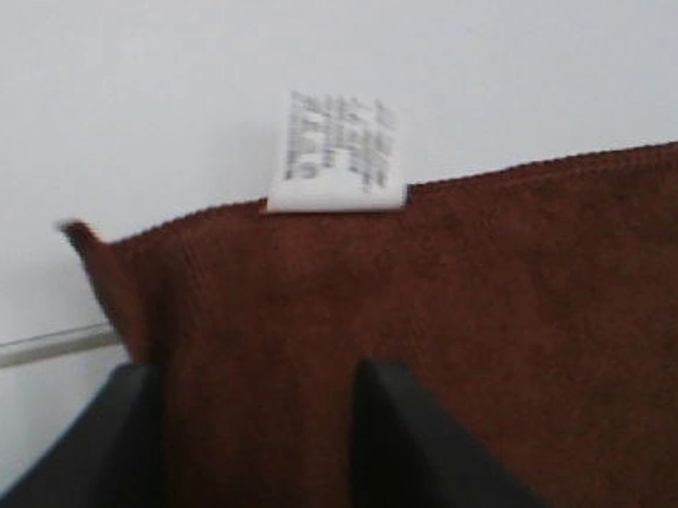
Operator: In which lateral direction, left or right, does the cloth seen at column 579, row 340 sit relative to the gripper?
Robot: right
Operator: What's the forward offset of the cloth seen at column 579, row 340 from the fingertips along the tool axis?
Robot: roughly 0.049m
